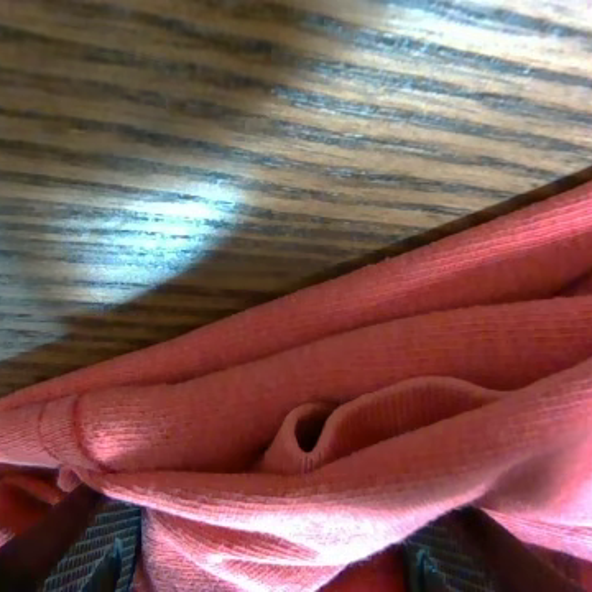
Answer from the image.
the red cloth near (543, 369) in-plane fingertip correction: 0.038 meters to the right, then 0.032 meters up
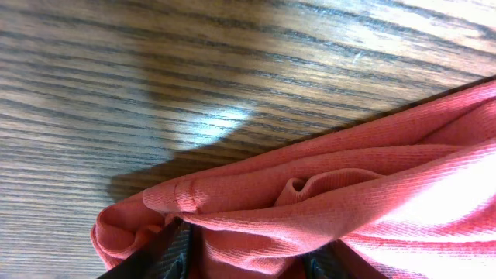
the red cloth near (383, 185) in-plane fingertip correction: 0.034 meters to the right, then 0.035 meters up
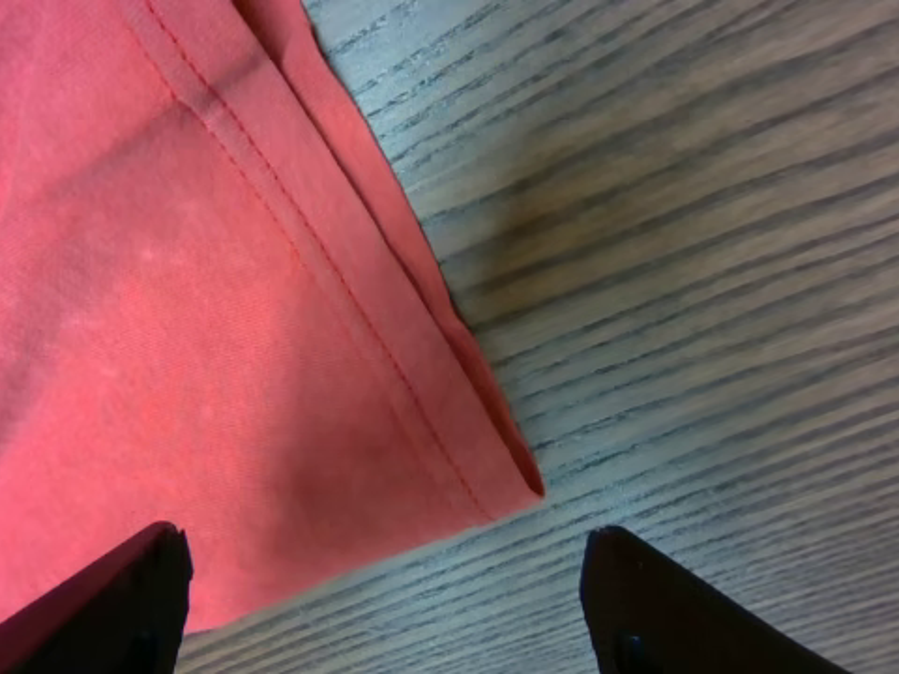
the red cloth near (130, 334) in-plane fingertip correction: 0.062 meters to the left, then 0.010 meters up
